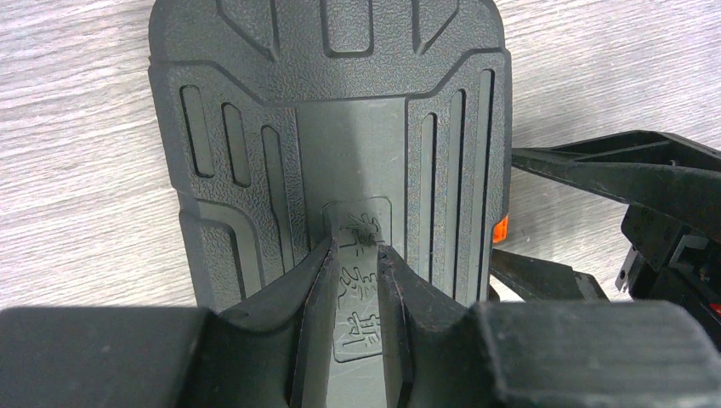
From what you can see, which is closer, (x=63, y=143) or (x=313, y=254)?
(x=313, y=254)

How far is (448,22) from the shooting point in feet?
0.431

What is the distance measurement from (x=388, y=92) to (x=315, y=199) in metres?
0.048

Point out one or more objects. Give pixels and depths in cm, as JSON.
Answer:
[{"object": "lid", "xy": [354, 246], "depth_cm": 15.1}]

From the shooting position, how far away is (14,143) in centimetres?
16.7

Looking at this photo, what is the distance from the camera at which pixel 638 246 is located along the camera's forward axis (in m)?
0.198

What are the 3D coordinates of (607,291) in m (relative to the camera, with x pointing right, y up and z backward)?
(0.199, -0.069, -0.293)

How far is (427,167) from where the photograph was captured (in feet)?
0.480

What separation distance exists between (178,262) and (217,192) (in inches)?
3.73

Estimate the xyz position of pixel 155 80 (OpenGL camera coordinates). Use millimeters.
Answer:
(-68, 41, -120)

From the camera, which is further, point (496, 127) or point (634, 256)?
point (634, 256)

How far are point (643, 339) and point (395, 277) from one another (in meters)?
0.069

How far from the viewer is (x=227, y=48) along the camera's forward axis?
12.0 centimetres

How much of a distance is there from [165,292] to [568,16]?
0.281 m

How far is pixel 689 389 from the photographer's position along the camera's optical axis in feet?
0.100

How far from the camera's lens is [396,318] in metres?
0.070

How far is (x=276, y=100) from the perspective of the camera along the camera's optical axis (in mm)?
126

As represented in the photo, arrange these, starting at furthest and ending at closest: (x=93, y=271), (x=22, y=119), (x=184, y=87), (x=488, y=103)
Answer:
(x=93, y=271), (x=22, y=119), (x=488, y=103), (x=184, y=87)
